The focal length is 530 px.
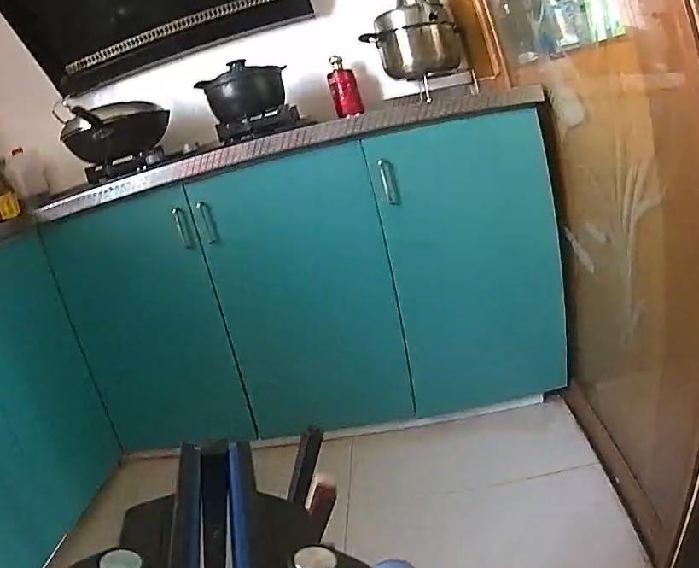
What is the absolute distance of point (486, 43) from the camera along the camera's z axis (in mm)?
1450

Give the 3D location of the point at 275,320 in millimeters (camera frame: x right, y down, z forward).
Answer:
(-180, 89, 1262)

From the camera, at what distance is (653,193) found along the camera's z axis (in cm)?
75.7

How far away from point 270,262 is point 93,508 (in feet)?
2.63

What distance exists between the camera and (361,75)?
1567 millimetres

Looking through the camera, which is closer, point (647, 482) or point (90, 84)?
point (647, 482)

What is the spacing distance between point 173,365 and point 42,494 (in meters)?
0.48

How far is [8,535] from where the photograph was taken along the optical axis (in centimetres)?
84.5

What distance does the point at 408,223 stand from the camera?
3.925ft

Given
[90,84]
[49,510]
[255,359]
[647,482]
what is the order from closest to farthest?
[647,482]
[49,510]
[255,359]
[90,84]

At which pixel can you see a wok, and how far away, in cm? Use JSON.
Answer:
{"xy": [113, 122], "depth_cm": 123.1}

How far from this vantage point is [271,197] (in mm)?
1175

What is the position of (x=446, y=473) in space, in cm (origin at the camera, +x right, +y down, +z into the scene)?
(24.6, 43.5, 117.4)

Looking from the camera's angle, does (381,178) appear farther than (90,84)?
No

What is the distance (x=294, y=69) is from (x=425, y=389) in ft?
3.36

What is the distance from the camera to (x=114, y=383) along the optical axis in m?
1.31

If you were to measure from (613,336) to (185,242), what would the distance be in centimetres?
99.6

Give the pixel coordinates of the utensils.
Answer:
[311, 464]

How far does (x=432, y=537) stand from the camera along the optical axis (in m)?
0.99
